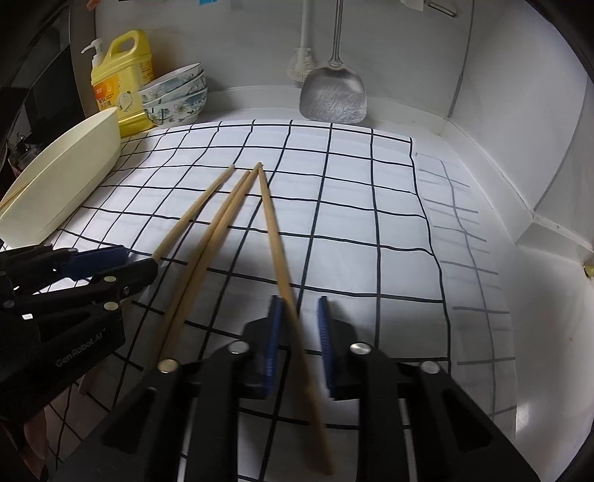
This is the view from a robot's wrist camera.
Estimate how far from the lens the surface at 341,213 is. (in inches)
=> The surface at 341,213 sits about 6.9 inches away.
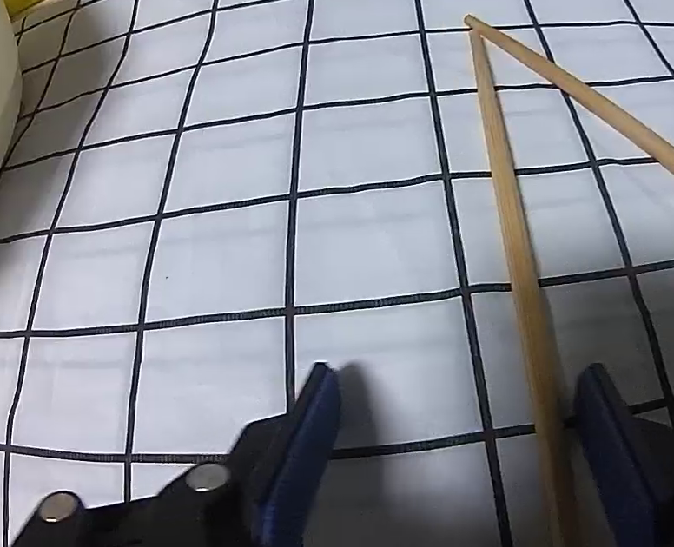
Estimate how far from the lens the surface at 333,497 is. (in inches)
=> The surface at 333,497 sits about 4.6 inches away.
